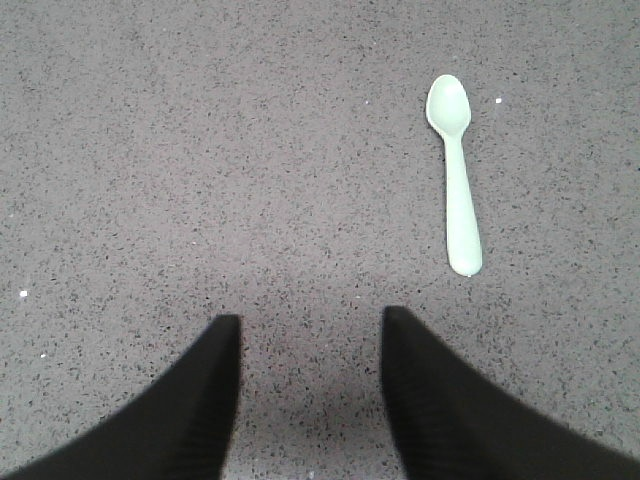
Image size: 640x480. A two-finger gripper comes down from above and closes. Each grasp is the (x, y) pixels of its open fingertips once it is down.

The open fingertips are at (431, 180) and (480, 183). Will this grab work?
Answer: Yes

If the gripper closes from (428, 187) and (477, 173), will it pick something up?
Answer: Yes

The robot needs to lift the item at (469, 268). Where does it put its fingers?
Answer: [[428, 171], [479, 172]]

